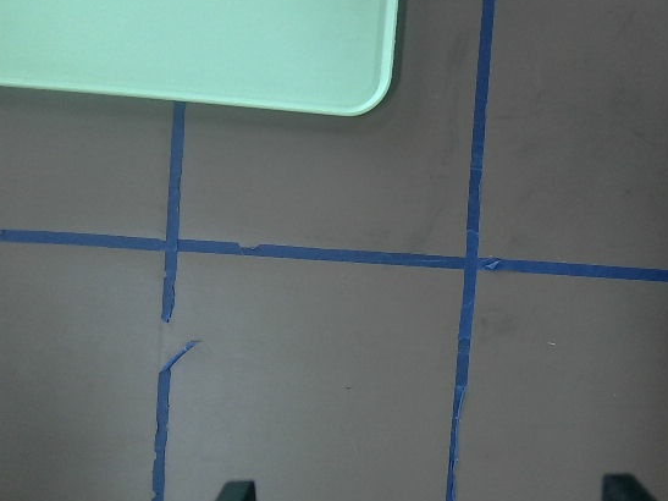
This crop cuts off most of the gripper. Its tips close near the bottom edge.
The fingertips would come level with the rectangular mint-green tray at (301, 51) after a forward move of 0.31 meters.
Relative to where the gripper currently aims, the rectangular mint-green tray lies 0.08 meters left and 0.21 meters up.
